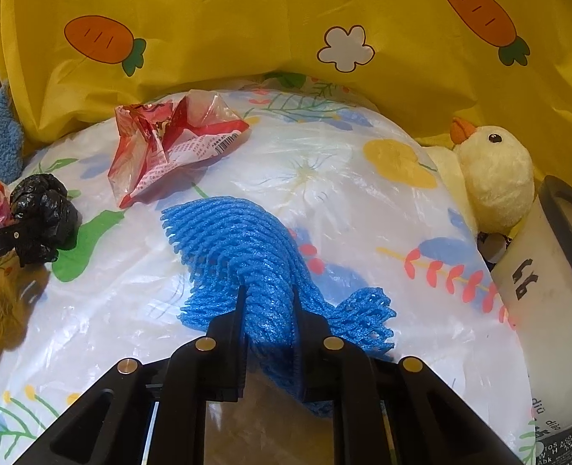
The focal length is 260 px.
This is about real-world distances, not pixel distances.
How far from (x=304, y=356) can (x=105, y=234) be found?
185 mm

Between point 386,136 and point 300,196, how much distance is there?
5.44 inches

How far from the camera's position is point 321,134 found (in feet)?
0.81

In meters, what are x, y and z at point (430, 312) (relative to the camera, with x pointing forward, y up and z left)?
(0.135, -0.048, -0.089)

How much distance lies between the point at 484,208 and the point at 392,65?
0.20 m

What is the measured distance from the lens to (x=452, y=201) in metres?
0.21

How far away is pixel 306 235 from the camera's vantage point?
17.5cm

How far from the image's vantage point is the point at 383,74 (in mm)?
267

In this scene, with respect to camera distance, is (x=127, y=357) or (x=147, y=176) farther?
(x=147, y=176)

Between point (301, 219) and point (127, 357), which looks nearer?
point (127, 357)

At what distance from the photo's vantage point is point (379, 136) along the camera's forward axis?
0.25 meters

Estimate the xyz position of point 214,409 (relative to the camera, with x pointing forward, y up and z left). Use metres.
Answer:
(0.101, -0.086, 0.033)

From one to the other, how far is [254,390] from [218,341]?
52 mm

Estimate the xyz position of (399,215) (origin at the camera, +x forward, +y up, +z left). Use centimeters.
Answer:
(18.9, 1.3, -8.9)

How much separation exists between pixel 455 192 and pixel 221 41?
0.33 metres

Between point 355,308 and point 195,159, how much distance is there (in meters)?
0.17

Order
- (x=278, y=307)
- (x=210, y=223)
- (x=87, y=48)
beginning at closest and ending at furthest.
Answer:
1. (x=278, y=307)
2. (x=210, y=223)
3. (x=87, y=48)

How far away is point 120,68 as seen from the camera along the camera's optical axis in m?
0.28

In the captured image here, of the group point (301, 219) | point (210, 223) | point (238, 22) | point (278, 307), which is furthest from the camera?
point (238, 22)

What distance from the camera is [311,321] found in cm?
9.0

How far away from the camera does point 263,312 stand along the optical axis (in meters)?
0.09

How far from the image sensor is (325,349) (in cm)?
7.6

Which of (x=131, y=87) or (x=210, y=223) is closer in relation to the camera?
(x=210, y=223)
